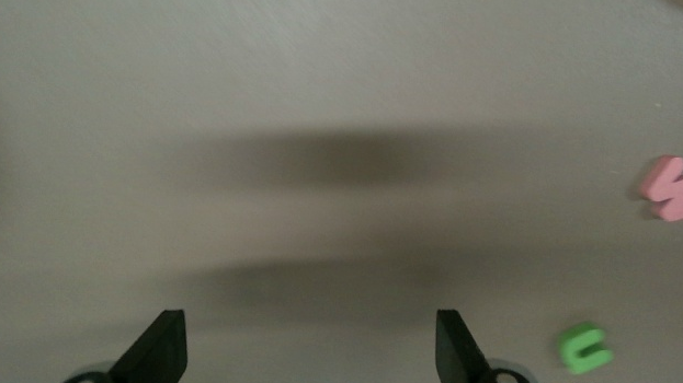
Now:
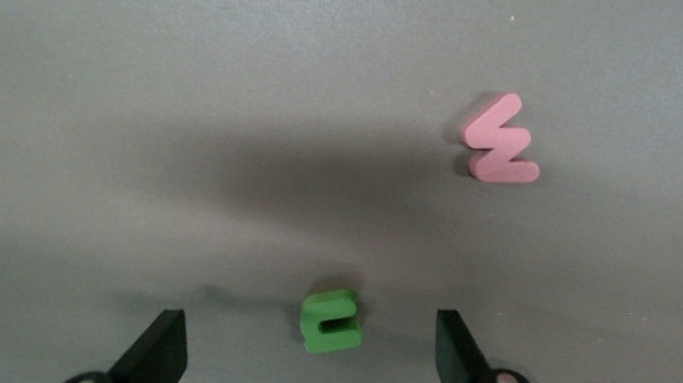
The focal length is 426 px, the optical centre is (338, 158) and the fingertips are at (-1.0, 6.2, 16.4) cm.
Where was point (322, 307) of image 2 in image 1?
[574, 340]
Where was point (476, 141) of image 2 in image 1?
[659, 196]
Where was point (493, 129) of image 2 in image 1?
[668, 184]
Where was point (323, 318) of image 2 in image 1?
[577, 348]
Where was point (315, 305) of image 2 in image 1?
[568, 340]
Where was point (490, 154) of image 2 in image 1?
[672, 202]
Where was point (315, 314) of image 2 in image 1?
[570, 346]
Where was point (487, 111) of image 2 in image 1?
[659, 173]
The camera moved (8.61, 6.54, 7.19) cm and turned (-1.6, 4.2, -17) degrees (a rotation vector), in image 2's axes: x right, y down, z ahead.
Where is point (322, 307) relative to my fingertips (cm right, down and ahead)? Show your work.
Match in image 1: (574, 340)
Lens distortion: small
Corrected for the turn = (574, 340) rotated by (1.6, -4.2, 17) degrees = (474, 374)
Disparity in x = 474 - 322 = 152 px
Pixels from centre = 474 - 338 = 136 px
Depth = (focal length * move right - pixels from centre * move ahead) / disparity = (426 * 8.61 - 136 * 7.19) / 152 = (3667.86 - 977.84) / 152 = 2690.02 / 152 = 17.7 cm
Right of the camera = (x - centre x) * depth / focal length = (322 - 338) * 17.7 / 426 = -0.7 cm
Down from the camera = (y - centre y) * depth / focal length = (307 - 158) * 17.7 / 426 = 6.2 cm
Offset = (right, down, depth) - fingertips = (-0.7, 6.2, 17.7) - (-1.0, 6.2, 16.4) = (0.3, 0.0, 1.3) cm
Between the fingers? maybe
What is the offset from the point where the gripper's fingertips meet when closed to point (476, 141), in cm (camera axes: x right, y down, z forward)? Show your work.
Match in image 1: (659, 196)
Lens distortion: small
Corrected for the turn = (659, 196) rotated by (1.6, -4.2, 17) degrees = (590, 265)
Disparity in y = 265 - 141 = 124 px
Pixels from centre = 265 - 158 = 107 px
Depth = (focal length * move down - pixels from centre * move ahead) / disparity = (426 * 6.54 - 107 * 7.19) / 124 = (2786.04 - 769.33) / 124 = 2016.71 / 124 = 16.3 cm
Right of the camera = (x - centre x) * depth / focal length = (476 - 338) * 16.3 / 426 = 5.3 cm
Down from the camera = (y - centre y) * depth / focal length = (141 - 158) * 16.3 / 426 = -0.7 cm
Offset = (right, down, depth) - fingertips = (5.3, -0.7, 16.3) - (-1.0, 6.2, 16.4) = (6.3, -6.9, -0.1) cm
Between the fingers? no
